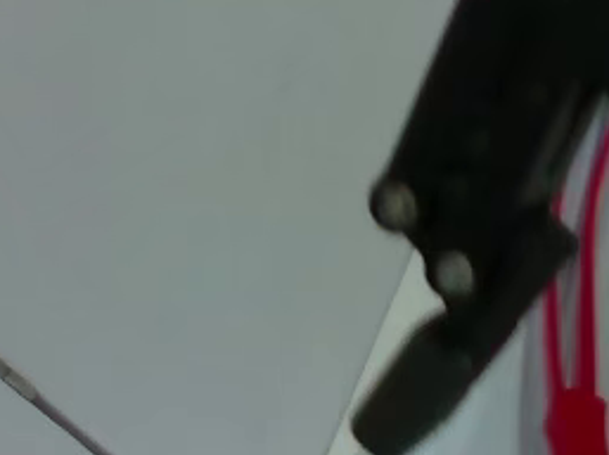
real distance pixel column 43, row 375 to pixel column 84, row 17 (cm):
10.9
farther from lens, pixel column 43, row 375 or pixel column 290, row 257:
pixel column 290, row 257
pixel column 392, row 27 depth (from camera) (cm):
54.4
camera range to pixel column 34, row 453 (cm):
41.8
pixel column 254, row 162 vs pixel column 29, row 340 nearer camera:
pixel column 29, row 340
